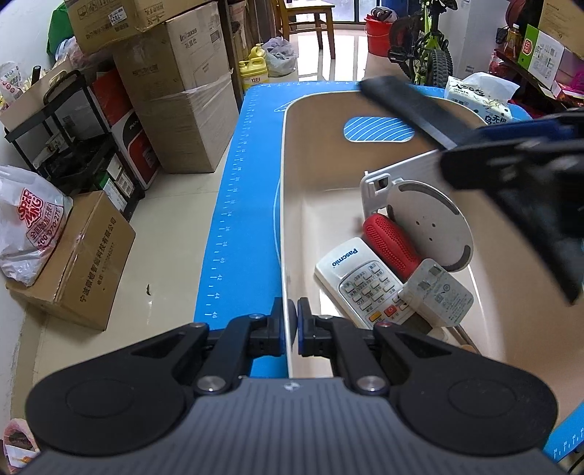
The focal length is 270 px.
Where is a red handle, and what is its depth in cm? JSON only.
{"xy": [386, 238], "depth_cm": 23.7}
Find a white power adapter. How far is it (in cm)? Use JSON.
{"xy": [433, 292], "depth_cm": 18.4}
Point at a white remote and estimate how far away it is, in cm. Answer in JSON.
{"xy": [361, 284], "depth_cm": 22.7}
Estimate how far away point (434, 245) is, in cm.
21.0
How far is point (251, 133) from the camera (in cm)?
39.6
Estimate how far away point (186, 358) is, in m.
0.070
